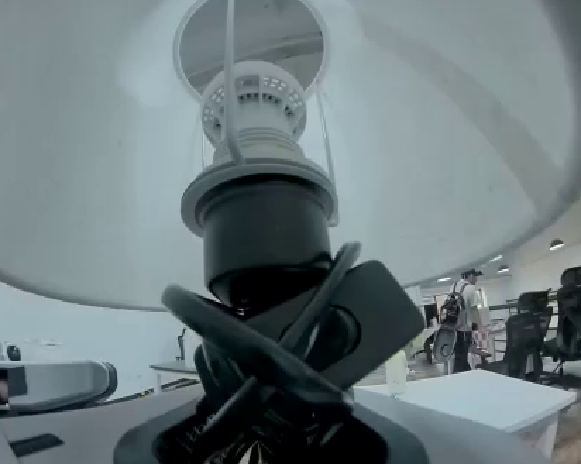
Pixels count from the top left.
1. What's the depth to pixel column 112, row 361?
1.92 m.
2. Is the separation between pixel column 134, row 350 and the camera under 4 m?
Yes.
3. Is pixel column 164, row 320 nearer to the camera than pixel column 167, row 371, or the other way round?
Pixel column 167, row 371.
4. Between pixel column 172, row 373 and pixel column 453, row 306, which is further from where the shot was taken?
Pixel column 453, row 306.
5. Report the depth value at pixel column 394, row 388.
0.67 m.
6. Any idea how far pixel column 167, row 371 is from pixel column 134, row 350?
1.69 m.
